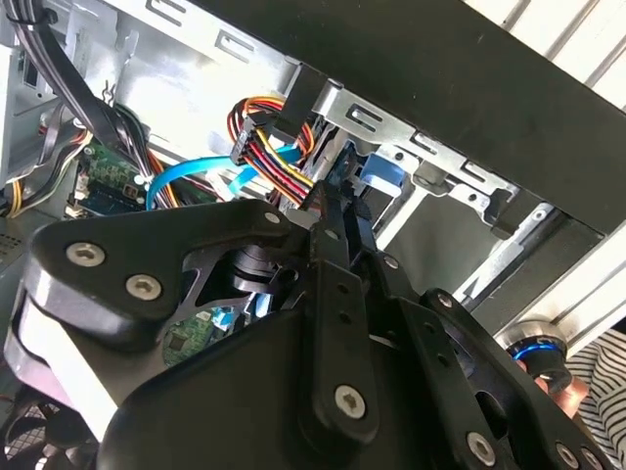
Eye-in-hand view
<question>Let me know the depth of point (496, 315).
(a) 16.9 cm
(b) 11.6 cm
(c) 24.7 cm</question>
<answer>(a)</answer>
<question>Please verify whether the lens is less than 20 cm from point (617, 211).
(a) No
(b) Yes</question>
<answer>(b)</answer>
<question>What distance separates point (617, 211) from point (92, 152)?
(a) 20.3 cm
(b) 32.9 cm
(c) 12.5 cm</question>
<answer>(b)</answer>
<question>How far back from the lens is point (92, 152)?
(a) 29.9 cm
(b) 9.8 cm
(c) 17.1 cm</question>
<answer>(a)</answer>
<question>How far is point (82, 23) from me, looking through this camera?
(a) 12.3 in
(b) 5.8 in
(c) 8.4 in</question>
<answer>(c)</answer>
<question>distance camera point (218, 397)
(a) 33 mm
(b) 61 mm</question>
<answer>(b)</answer>
